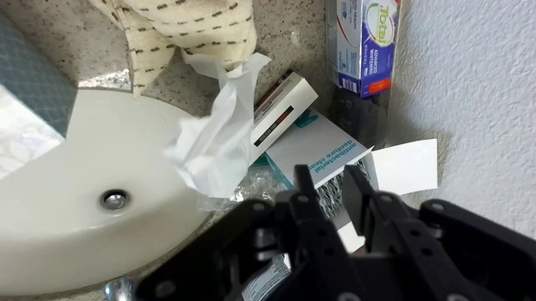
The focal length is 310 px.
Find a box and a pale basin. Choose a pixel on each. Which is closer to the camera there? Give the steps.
Box: at (362, 20), depth: about 35.1 cm
Pale basin: at (73, 243), depth: about 56.3 cm
Depths: 35.1 < 56.3
Closer: box
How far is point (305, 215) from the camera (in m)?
0.115
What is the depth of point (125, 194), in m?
0.599
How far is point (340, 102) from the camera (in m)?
0.496
